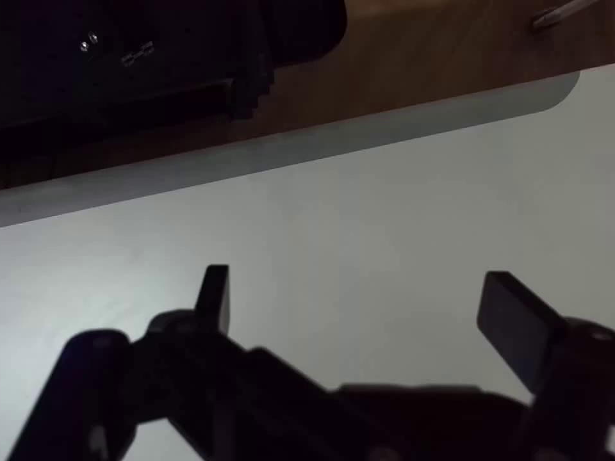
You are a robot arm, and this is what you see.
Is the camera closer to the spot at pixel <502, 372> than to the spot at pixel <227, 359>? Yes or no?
No.
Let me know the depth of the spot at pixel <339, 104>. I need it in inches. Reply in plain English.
It's roughly 51.2 inches from the lens.
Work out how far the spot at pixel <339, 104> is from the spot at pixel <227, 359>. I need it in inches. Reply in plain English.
I'd say 49.9 inches.
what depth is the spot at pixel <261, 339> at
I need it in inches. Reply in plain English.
Around 19.4 inches.
